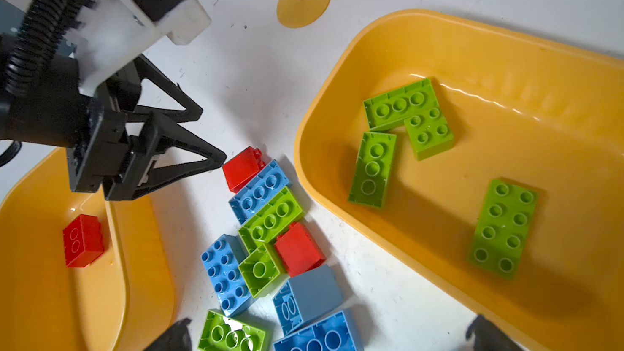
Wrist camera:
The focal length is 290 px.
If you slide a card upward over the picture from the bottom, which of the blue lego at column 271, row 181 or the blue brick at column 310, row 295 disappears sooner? the blue brick
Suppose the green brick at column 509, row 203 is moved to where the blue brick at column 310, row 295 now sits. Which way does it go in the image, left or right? left
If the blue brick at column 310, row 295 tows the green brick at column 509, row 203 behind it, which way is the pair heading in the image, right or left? left
